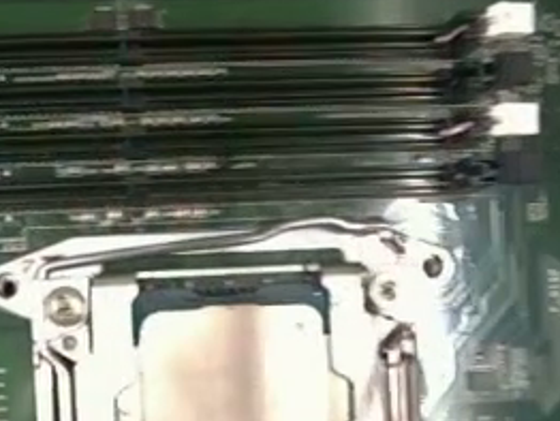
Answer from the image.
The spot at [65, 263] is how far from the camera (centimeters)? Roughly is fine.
18 cm
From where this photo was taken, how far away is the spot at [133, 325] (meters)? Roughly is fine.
0.18 m
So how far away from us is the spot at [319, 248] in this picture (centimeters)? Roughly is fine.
19 cm
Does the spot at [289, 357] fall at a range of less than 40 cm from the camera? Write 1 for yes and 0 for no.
1
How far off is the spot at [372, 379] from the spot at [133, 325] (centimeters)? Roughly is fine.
5 cm
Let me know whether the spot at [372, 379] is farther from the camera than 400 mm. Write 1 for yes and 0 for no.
0
